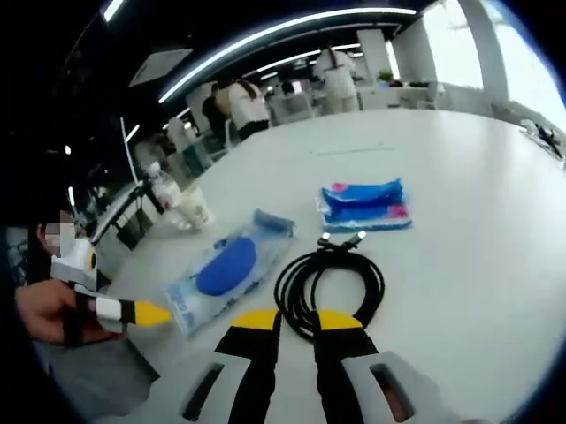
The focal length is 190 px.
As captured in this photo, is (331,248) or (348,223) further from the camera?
(348,223)

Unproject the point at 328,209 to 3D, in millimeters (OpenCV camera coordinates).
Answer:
(54, -15, 269)

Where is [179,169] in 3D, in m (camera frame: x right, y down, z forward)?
(-2.452, -1.120, 3.458)

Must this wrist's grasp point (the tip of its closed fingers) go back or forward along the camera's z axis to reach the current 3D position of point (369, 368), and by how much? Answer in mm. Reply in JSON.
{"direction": "back", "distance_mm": 80}

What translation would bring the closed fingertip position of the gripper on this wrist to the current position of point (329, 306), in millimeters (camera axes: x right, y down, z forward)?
(28, 33, 47)

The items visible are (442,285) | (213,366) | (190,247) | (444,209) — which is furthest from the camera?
(190,247)

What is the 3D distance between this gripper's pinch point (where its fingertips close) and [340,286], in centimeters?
7.6

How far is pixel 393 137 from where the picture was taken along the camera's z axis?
1.496 feet

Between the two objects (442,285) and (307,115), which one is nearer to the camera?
(442,285)

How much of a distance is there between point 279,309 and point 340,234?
0.127 meters

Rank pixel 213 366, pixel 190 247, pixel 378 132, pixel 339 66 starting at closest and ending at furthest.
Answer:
pixel 213 366 < pixel 190 247 < pixel 378 132 < pixel 339 66

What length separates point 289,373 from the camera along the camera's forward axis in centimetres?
13.0

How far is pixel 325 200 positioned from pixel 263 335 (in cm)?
22.6

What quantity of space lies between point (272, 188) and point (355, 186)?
18.2 cm

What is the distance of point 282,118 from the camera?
96.32 inches

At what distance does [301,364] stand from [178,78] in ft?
16.570

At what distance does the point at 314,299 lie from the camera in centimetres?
17.8

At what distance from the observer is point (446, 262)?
15.6 cm

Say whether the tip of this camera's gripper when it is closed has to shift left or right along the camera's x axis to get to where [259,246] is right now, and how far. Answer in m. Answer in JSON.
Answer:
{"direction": "left", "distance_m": 0.056}

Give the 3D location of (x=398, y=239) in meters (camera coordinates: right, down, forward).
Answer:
(0.134, 0.025, 0.207)

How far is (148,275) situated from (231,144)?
2.181 metres

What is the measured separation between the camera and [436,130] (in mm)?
434

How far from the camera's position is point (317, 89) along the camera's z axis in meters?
2.520

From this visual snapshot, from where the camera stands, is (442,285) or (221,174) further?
(221,174)

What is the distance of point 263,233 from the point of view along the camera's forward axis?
27.8 cm

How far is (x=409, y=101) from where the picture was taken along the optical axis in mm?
2322

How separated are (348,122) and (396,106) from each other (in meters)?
2.761
